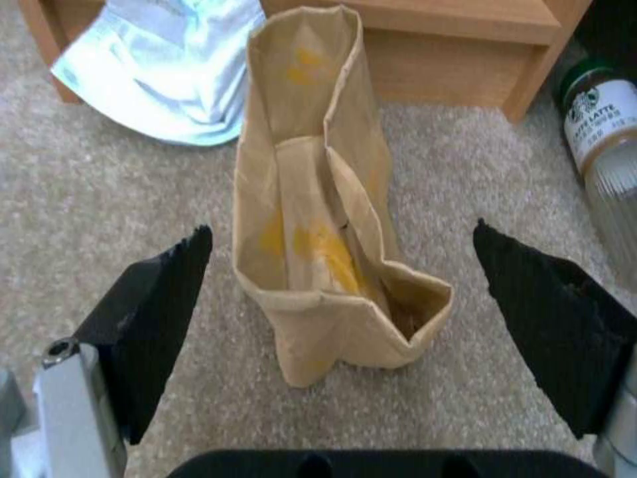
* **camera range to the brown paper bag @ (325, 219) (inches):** 8.4
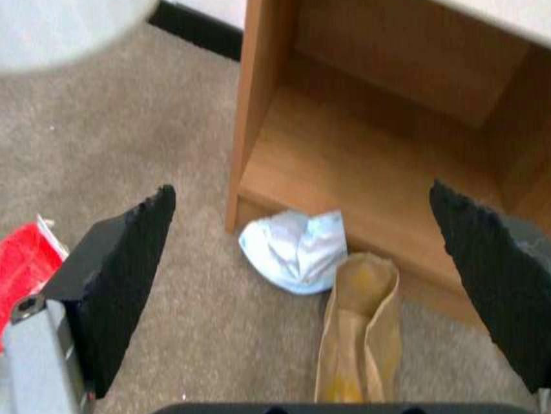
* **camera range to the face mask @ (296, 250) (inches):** 15.4
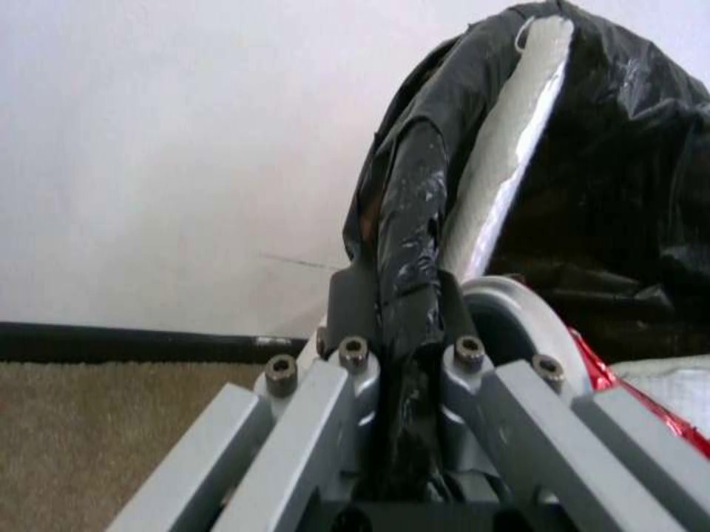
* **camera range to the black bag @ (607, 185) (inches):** 7.1
